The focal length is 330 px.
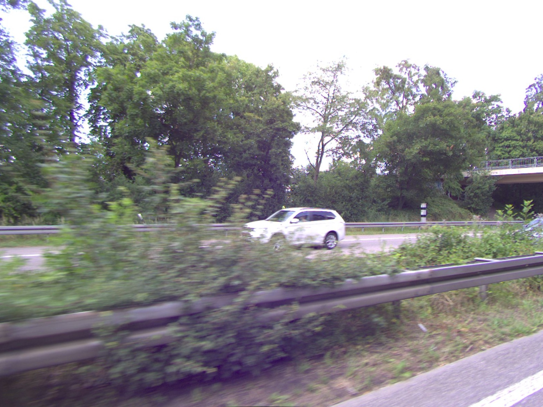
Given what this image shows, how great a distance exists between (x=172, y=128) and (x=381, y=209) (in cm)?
1997

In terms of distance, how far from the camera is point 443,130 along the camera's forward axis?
26984mm

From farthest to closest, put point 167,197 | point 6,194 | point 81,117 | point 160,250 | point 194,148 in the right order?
1. point 81,117
2. point 194,148
3. point 6,194
4. point 167,197
5. point 160,250

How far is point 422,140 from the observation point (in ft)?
84.4

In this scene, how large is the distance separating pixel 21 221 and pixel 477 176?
40221mm

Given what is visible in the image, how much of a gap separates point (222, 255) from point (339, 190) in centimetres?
2388

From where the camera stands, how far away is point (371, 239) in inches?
653

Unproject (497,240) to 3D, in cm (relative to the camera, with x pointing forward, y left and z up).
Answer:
(670, -447, -71)

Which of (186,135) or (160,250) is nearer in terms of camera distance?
(160,250)

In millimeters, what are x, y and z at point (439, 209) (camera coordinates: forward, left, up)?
(33215, -16511, -532)

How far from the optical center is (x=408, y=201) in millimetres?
32520

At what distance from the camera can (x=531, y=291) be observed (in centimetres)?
581

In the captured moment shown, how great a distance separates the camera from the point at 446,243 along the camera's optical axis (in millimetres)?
6809

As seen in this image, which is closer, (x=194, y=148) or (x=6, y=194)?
(x=6, y=194)

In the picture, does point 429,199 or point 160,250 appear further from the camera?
point 429,199

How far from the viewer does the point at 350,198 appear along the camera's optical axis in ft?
86.6

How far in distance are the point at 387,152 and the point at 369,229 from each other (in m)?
9.94

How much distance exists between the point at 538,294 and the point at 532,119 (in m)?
47.0

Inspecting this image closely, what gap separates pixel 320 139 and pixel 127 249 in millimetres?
22299

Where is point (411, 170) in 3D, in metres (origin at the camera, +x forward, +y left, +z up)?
(32.23, -13.40, 3.06)

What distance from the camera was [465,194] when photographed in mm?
37001

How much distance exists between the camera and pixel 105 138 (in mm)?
30348

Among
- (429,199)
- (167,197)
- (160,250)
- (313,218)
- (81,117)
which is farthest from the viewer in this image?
(429,199)
